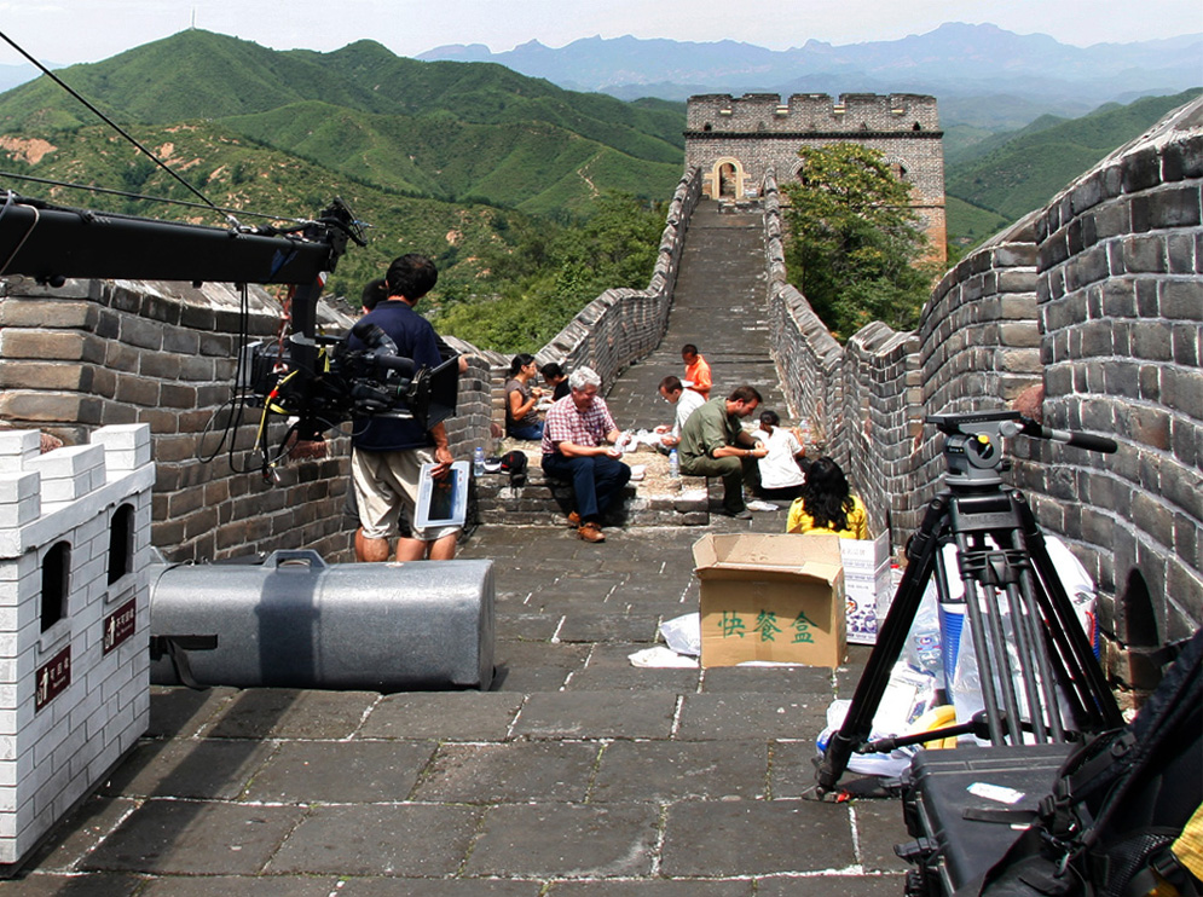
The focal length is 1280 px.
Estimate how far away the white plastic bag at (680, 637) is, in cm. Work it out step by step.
Edge pixels: (690, 613), (690, 656)
Real size: about 19.8 cm
Size in pixels = 656 - 613 = 43 px
Distance = focal length * real size / size in pixels = 1280 * 19.8 / 43 = 589.4 cm
